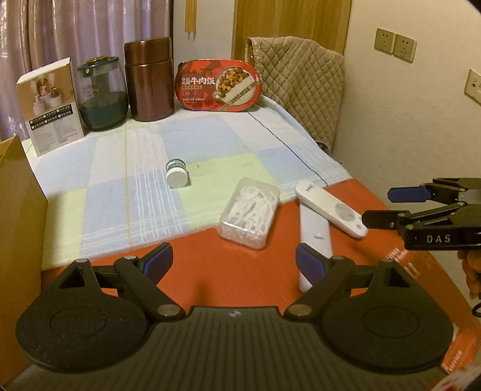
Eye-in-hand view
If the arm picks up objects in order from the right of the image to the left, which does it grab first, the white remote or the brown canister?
the white remote
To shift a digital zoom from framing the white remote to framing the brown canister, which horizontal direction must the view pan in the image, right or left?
left
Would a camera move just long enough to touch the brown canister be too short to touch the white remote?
no
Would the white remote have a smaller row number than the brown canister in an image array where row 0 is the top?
no
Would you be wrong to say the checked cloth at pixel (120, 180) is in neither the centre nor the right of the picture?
no
